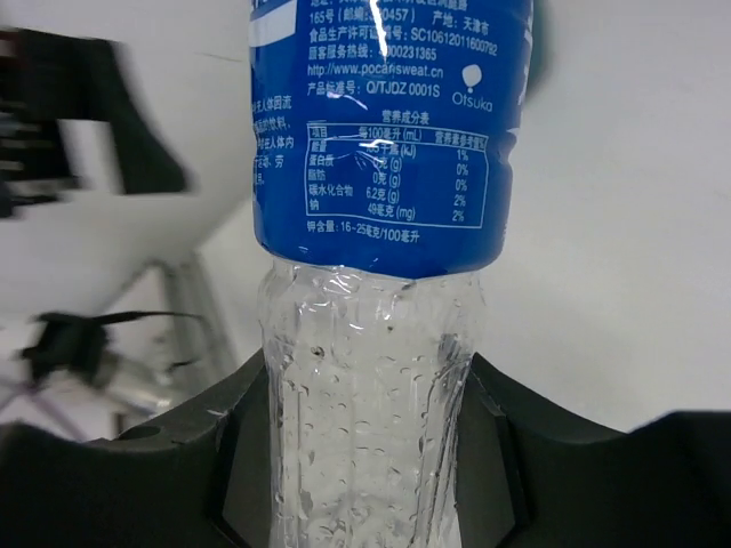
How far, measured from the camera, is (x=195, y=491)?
70mm

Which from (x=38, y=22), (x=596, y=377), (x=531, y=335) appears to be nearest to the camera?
(x=596, y=377)

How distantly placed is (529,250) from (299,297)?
0.35 meters

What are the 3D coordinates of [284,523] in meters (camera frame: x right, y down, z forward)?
(-0.023, 0.065, 0.118)

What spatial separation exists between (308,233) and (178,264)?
79.8 centimetres

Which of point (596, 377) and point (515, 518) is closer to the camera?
point (515, 518)

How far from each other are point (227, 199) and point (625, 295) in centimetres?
73.9

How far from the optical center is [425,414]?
0.365 feet

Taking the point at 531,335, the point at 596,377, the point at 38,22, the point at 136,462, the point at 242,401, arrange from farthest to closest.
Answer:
the point at 38,22 → the point at 531,335 → the point at 596,377 → the point at 242,401 → the point at 136,462

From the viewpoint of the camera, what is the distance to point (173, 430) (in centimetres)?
7.5

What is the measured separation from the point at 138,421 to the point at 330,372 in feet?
1.81

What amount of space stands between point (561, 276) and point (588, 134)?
6.70 inches

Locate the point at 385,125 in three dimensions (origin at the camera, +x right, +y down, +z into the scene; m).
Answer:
(0.003, -0.033, 0.097)

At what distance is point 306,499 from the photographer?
114mm

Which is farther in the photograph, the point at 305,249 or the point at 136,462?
the point at 305,249

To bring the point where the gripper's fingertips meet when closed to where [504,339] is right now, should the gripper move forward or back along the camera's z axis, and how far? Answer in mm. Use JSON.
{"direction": "forward", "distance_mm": 229}

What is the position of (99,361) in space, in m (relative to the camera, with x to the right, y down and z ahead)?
(-0.299, 0.093, 0.490)

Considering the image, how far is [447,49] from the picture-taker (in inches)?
3.70

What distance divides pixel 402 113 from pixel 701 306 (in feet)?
1.04

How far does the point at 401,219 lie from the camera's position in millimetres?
101

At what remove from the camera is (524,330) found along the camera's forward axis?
0.37 m

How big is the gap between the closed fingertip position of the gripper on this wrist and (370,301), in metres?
0.05

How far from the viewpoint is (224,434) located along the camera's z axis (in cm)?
8.3

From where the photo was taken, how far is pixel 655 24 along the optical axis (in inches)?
19.02

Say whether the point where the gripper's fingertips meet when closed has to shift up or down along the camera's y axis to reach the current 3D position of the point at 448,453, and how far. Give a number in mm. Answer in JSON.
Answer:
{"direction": "down", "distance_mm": 24}

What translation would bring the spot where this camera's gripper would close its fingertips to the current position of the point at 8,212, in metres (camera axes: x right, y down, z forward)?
(-0.200, -0.059, 0.099)
